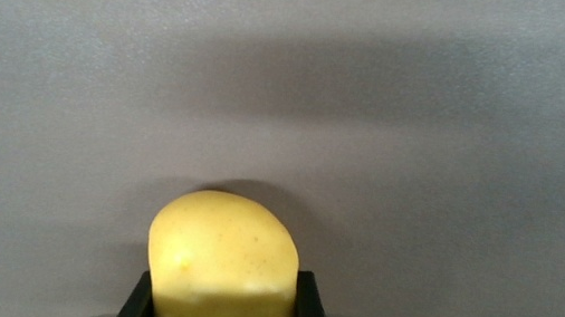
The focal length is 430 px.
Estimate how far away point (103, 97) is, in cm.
15.3
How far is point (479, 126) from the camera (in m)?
0.152
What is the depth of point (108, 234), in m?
0.164
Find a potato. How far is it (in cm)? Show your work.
Location: (219, 251)
Opposite edges: (153, 301), (295, 301)
Apparent span = 295 - 153 = 142 px
Actual span ~ 4.5 cm
Depth = focal length * actual span / apparent span = 430 * 4.5 / 142 = 13.6 cm
